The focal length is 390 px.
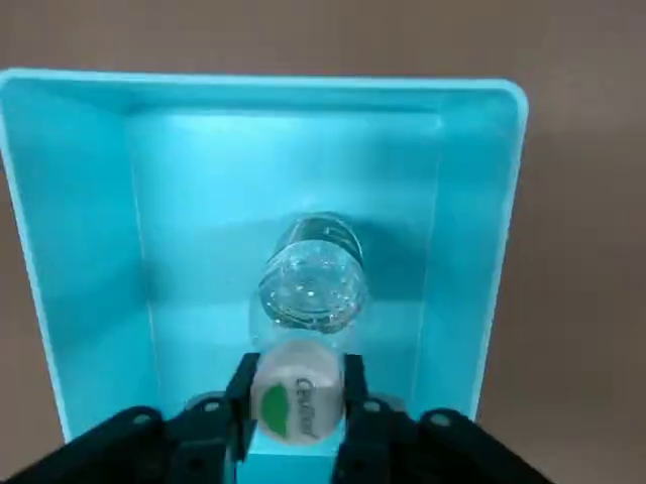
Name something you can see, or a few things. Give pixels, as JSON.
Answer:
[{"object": "clear water bottle", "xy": [311, 273]}]

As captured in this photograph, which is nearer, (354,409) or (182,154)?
(354,409)

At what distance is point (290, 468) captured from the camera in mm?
345

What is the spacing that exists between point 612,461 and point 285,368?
0.39 m

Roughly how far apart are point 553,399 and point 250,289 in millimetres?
276

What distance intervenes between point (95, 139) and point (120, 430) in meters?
0.20

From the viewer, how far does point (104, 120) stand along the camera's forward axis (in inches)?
9.54

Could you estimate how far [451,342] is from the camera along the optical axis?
0.831ft

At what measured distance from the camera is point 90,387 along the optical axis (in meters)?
0.24

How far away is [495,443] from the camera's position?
0.09 meters

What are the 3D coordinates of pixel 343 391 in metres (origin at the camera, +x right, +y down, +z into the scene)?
(0.006, 0.048, 0.129)

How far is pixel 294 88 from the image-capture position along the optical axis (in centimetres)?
17.8

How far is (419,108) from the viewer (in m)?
0.26

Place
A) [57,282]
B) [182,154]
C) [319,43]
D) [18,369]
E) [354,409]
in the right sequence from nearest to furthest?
[354,409] → [57,282] → [319,43] → [182,154] → [18,369]

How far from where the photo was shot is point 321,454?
35.7 cm

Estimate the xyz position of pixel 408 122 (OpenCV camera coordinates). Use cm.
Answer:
(5.7, -8.6, 26.8)

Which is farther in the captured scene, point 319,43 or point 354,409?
point 319,43

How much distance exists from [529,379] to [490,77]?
9.69 inches
